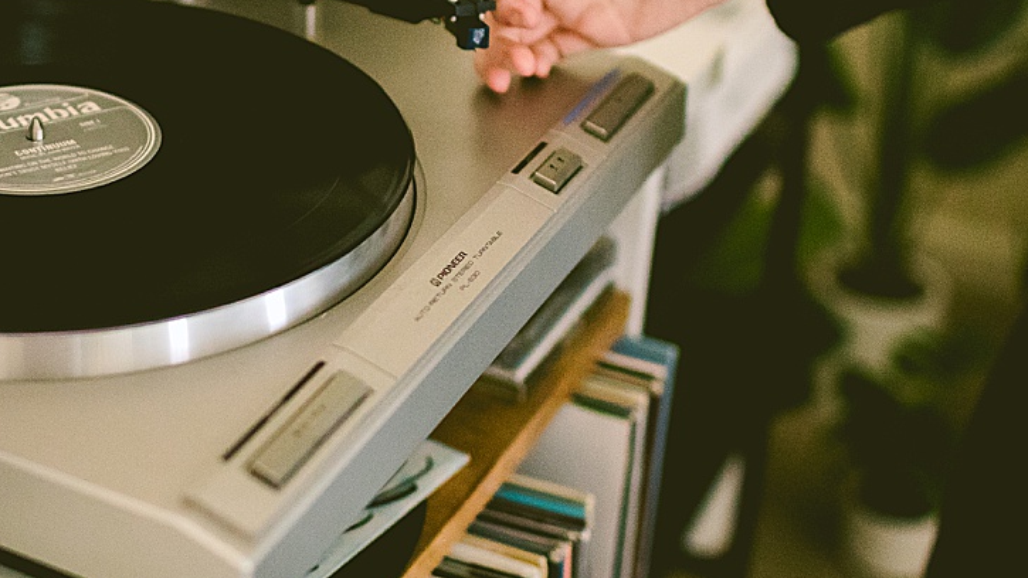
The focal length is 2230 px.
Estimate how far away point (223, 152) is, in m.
0.922
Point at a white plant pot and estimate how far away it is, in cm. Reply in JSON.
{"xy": [885, 318], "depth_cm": 206.3}
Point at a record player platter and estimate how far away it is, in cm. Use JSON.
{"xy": [31, 184], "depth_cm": 88.2}
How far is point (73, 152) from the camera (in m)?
0.910
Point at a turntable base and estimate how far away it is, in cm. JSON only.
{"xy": [255, 408], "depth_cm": 78.4}
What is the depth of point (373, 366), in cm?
80.7
